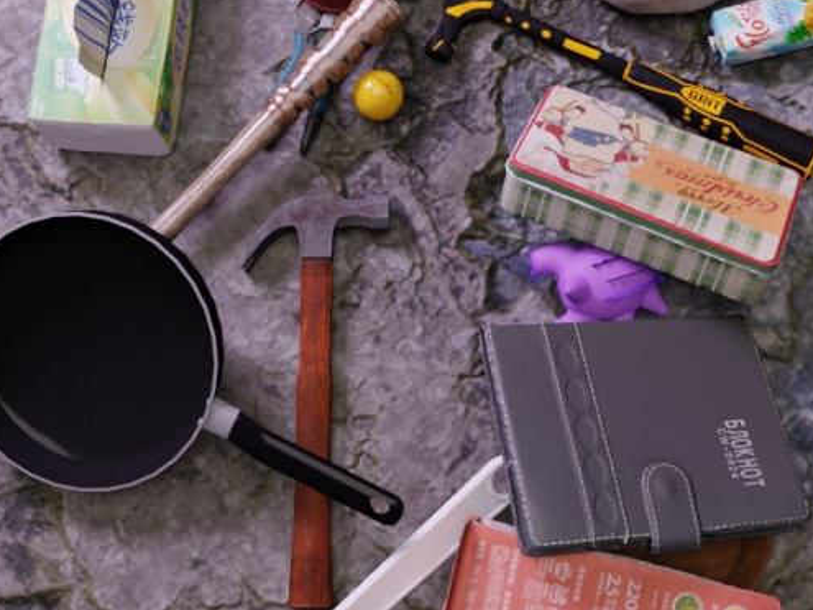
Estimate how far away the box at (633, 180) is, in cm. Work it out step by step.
Edge pixels: (516, 142), (785, 247)
True size ≈ 21.3 cm
Size in pixels = √((785 − 516)² + (247 − 142)²) = 289 px
Focal length ≈ 1510 px
Distance = focal length × true size ÷ size in pixels = 1510 × 21.3 ÷ 289 = 111.3 cm
